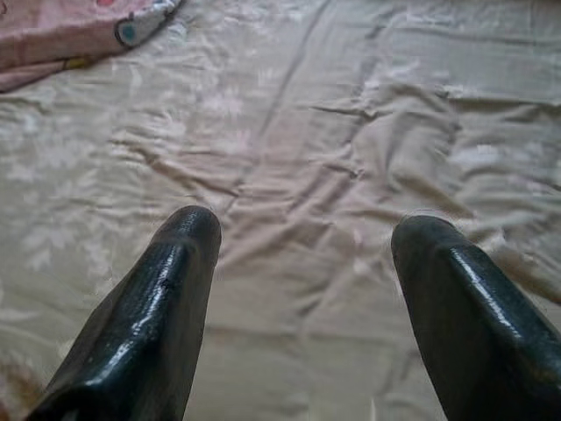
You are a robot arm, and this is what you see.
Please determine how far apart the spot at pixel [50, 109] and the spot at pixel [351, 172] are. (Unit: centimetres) 56.8 cm
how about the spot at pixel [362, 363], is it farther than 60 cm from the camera no
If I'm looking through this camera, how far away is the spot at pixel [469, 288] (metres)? 0.065 m
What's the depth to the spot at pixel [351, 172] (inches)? 19.7 in
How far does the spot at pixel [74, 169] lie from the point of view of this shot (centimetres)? 54.6 cm
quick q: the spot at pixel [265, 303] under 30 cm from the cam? no
